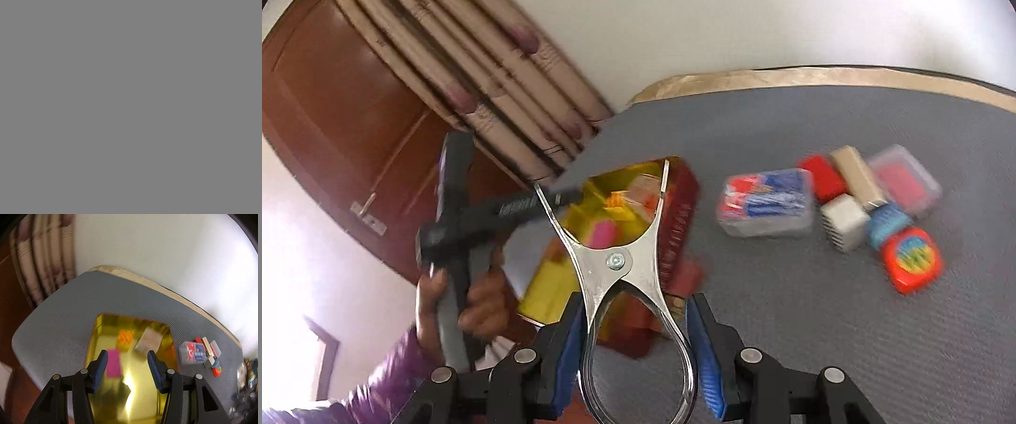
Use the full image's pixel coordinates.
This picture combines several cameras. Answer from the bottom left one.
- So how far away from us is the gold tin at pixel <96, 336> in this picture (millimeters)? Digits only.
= 230
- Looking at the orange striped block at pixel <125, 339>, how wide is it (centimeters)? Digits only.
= 3.6
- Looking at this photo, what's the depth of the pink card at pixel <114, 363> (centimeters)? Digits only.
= 18.7
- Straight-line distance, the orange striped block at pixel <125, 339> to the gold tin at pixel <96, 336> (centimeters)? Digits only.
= 7.1
